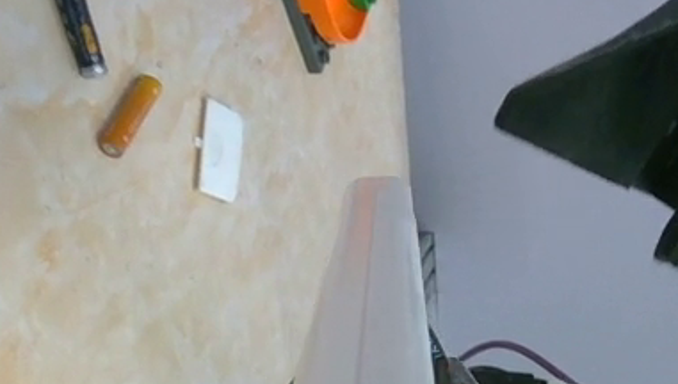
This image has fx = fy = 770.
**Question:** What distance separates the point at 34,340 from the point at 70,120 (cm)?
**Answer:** Approx. 8.6 centimetres.

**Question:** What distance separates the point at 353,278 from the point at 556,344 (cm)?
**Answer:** Approx. 81.0 centimetres.

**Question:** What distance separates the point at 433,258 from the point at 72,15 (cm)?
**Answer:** Approx. 63.0 centimetres.

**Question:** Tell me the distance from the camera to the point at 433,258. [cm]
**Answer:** Approx. 88.0 centimetres.

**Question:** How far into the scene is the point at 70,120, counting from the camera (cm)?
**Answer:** Approx. 30.9 centimetres.

